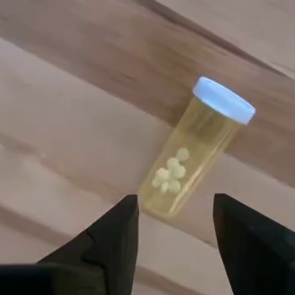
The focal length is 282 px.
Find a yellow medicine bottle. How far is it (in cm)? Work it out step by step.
Location: (196, 148)
Edge pixels: (161, 217), (230, 89)
Apparent size = √((230 - 161)² + (217 - 89)²) = 145 px
Actual size ≈ 7.7 cm
Distance from the camera = focal length × actual size / apparent size = 282 × 7.7 / 145 = 15.0 cm
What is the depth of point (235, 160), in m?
0.14
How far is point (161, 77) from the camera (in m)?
0.13
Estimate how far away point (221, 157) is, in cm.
14.2
